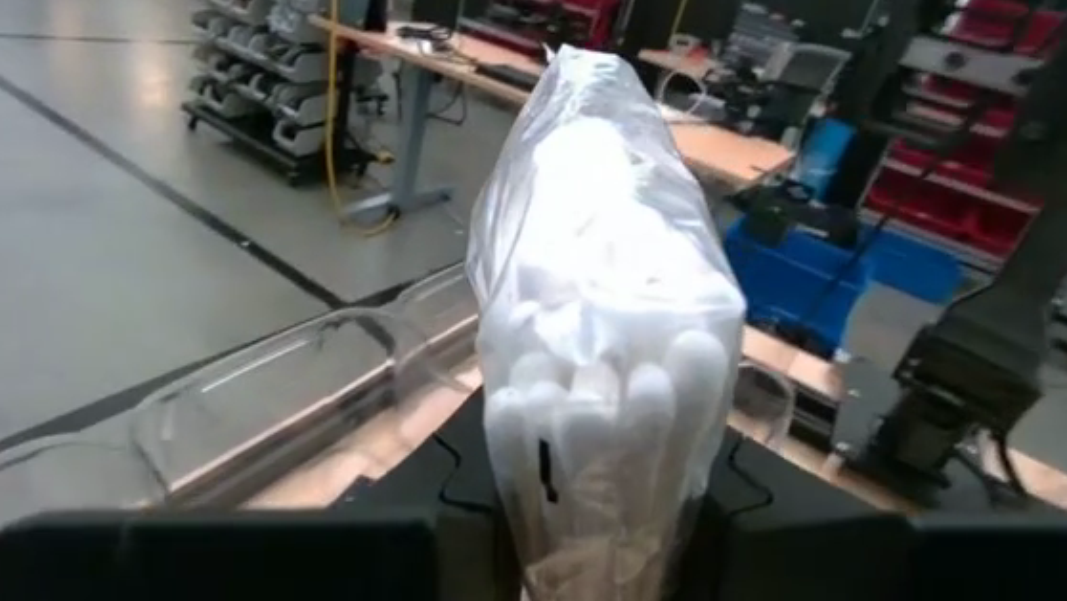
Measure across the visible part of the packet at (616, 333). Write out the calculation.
Physical size ≈ 3.0 cm
Endpoints: (476, 350), (742, 319)
Apparent size = √((742 − 476)² + (350 − 319)²) = 268 px
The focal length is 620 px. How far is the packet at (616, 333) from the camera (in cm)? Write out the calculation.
Depth = focal length × physical size ÷ apparent size = 620 × 3.0 ÷ 268 = 6.9 cm
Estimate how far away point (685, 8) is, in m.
4.529
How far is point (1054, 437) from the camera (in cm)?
241.9
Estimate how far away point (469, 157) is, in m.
3.788
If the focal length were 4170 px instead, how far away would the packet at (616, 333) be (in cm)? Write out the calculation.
Depth = focal length × physical size ÷ apparent size = 4170 × 3.0 ÷ 268 = 46.7 cm
